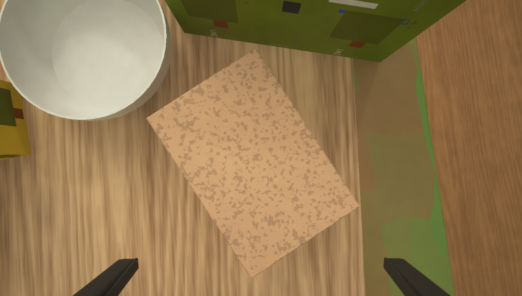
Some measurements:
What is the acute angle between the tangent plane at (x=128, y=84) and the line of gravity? About 90 deg.
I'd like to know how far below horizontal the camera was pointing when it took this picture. About 89 deg.
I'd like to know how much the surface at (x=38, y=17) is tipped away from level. About 66 deg.
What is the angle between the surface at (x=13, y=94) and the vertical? About 0 deg.
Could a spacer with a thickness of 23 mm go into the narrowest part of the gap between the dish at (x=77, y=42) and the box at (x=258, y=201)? No.
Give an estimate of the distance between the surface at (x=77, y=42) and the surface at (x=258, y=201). About 169 mm.
